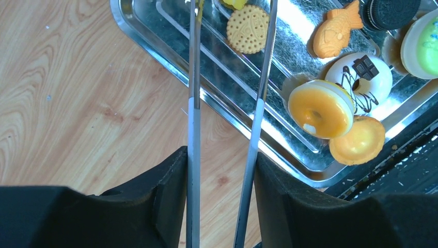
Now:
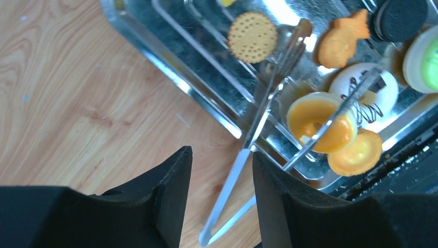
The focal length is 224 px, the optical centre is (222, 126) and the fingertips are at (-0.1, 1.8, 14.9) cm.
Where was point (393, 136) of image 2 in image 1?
[396, 124]
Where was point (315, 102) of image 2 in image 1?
[310, 90]
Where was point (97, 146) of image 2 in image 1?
[110, 141]
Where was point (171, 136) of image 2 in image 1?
[177, 130]
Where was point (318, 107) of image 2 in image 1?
[314, 95]
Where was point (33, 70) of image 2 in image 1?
[55, 72]
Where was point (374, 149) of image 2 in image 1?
[377, 137]
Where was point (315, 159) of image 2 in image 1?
[317, 150]
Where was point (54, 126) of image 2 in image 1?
[73, 122]
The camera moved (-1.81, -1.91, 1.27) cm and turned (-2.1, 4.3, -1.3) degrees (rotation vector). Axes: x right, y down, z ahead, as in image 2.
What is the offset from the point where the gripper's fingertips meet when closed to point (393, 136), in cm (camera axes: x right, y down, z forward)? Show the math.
In image 1: (396, 124)
Lens distortion: small
Without the rotation = (396, 124) rotated by (2.1, -4.3, 1.3) degrees = (371, 120)
Parallax in x = 371 - 393 = -22 px
Pixels from centre = 371 - 222 = 149 px
Depth = (focal length × move right - pixels from centre × move ahead) / parallax = (224 × (-1.81) - 149 × 1.27) / (-22) = (-405.44 - 189.23) / (-22) = -594.67 / (-22) = 27.0 cm
Right of the camera ≈ 20.9 cm
Down from the camera ≈ 1.2 cm
Offset = (right, down, depth) - fingertips = (20.9, 1.2, 27.0) - (-0.1, 1.8, 14.9) = (21.0, -0.6, 12.1) cm
If I closed now, would that point be between the fingertips? no
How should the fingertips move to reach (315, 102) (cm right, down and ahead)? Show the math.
In image 1: (310, 90)
Lens distortion: small
Without the rotation = (310, 90) rotated by (2.1, -4.3, 1.3) degrees = (292, 84)
Parallax in x = 292 - 315 = -23 px
Pixels from centre = 292 - 222 = 70 px
Depth = (focal length × move right - pixels from centre × move ahead) / parallax = (224 × (-1.81) - 70 × 1.27) / (-23) = (-405.44 - 88.9) / (-23) = -494.34 / (-23) = 21.5 cm
Right of the camera = (x - centre x) × depth / focal length = (315 - 222) × 21.5 / 224 = 8.9 cm
Down from the camera = (y - centre y) × depth / focal length = (102 - 126) × 21.5 / 224 = -2.3 cm
Offset = (right, down, depth) - fingertips = (8.9, -2.3, 21.5) - (-0.1, 1.8, 14.9) = (9.0, -4.1, 6.6) cm
If I closed now, would that point be between the fingertips? no
